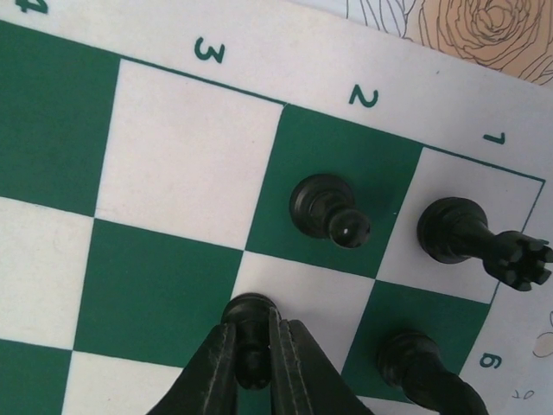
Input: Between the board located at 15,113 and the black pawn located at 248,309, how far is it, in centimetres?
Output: ~7.0 centimetres
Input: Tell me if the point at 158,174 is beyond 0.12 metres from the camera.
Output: no
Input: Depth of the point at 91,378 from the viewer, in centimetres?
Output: ~9.5 centimetres
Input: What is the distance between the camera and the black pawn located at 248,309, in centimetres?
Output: ~9.4 centimetres
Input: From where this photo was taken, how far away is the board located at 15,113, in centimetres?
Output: ~7.7 centimetres
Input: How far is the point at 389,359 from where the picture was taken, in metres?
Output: ~0.104 metres
